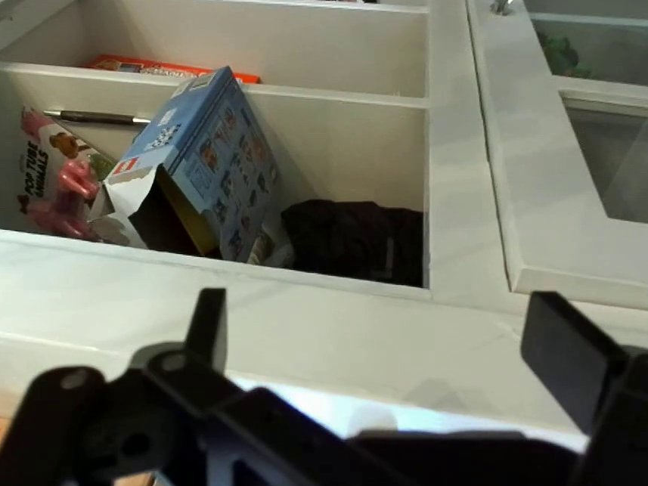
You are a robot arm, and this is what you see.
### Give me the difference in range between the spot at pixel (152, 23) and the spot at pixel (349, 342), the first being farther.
561 millimetres

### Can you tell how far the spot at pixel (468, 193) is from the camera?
409 millimetres

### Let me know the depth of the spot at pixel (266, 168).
599 millimetres

